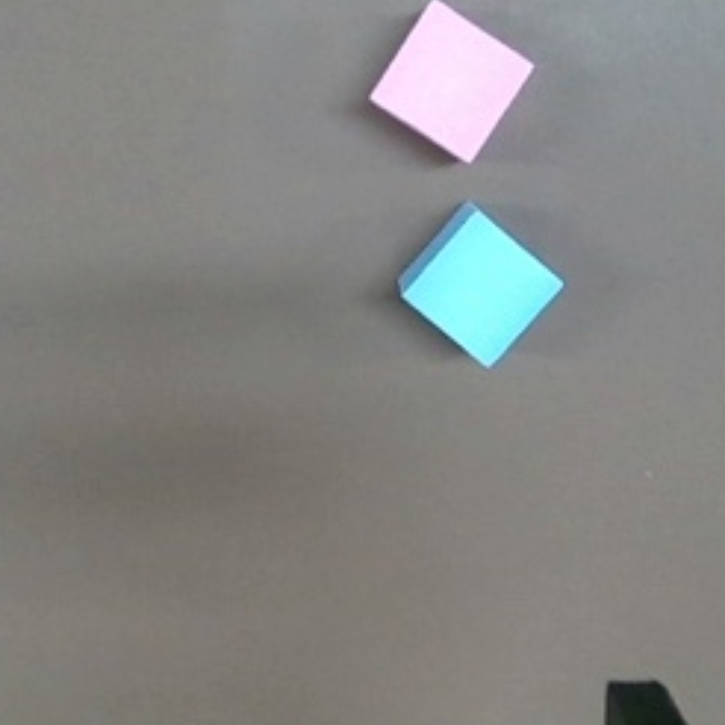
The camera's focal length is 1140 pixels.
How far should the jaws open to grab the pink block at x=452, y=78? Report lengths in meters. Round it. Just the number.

0.06

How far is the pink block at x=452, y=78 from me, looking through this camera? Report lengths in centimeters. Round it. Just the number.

58

